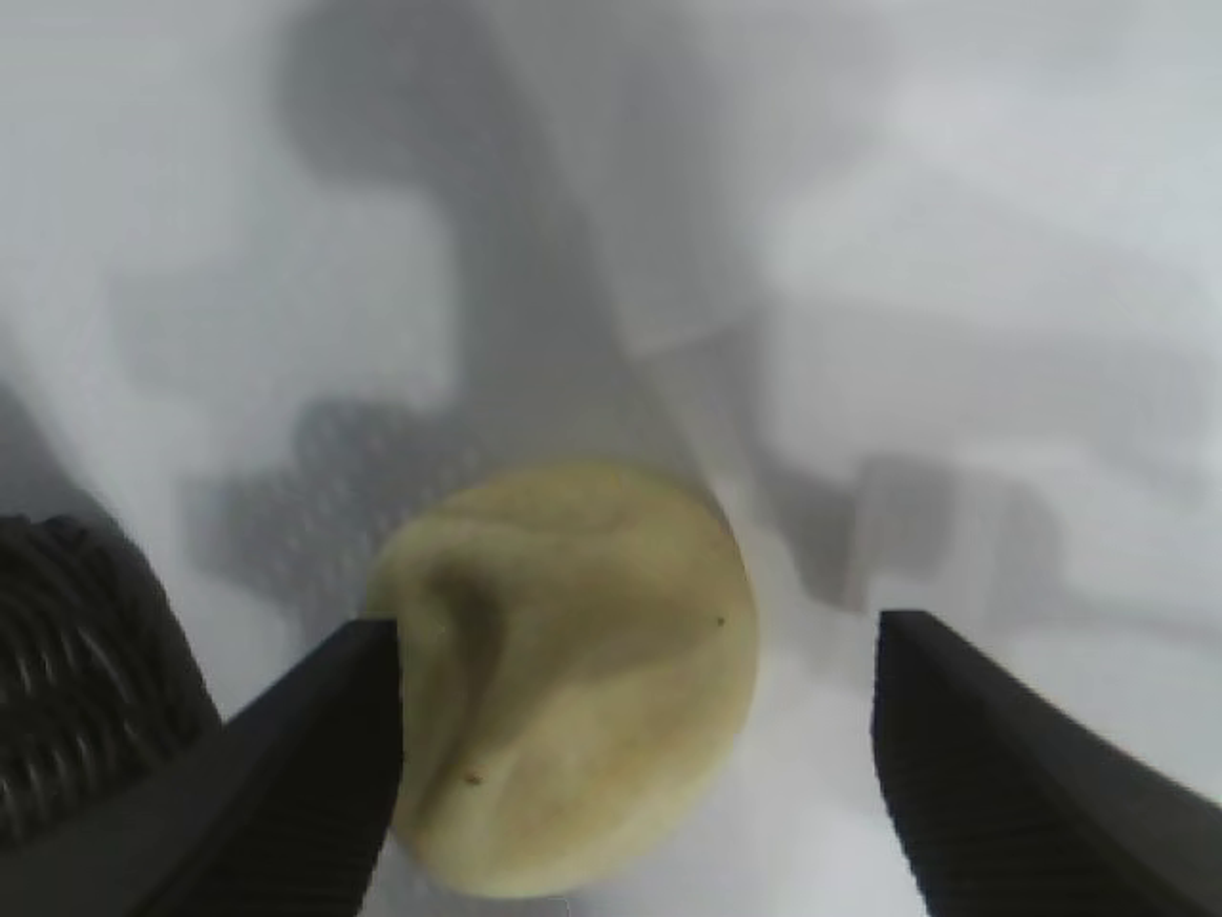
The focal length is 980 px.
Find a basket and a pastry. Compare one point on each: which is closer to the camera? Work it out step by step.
Basket: at (77, 726), depth ≈ 17.2 cm
Pastry: at (575, 669), depth ≈ 12.5 cm
Depths: 12.5 < 17.2
Closer: pastry
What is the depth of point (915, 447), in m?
0.15
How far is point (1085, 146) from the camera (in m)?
0.13
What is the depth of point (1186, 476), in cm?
13.3
